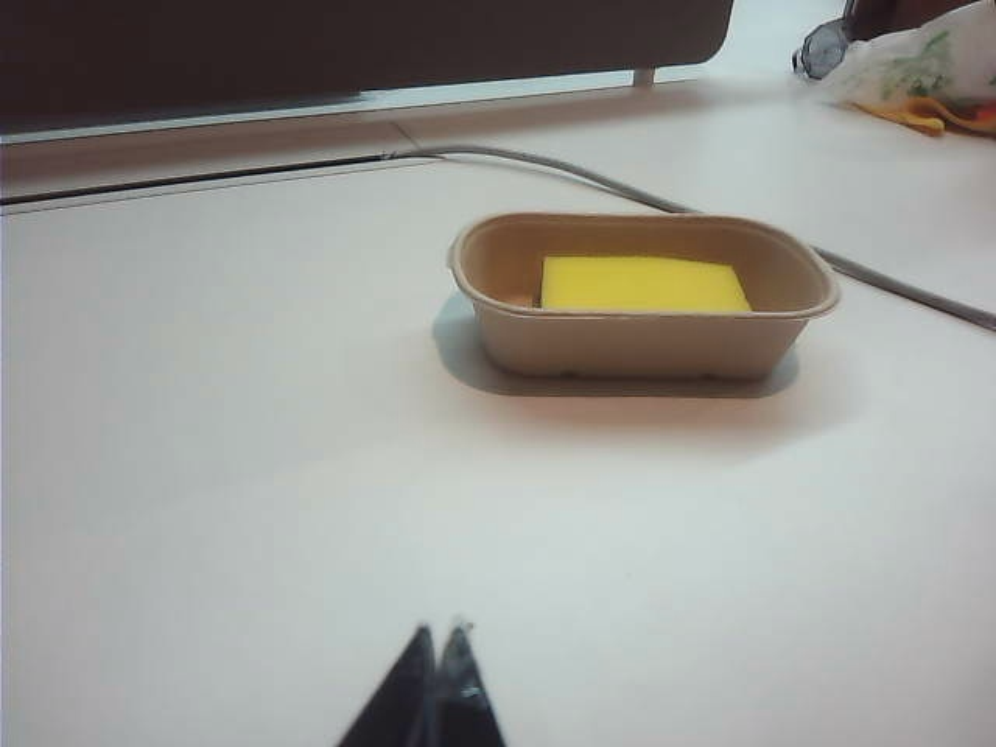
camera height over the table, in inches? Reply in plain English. The camera is at 8.3in.
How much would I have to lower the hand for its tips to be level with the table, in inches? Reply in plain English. The tips are 4.8in up.
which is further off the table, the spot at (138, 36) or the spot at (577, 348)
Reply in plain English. It's the spot at (138, 36).
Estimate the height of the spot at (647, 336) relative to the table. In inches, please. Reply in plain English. It's 1.4in up.
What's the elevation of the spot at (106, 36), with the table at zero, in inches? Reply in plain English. It's 3.1in up.
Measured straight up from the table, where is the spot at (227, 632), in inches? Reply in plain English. It's 0.0in up.
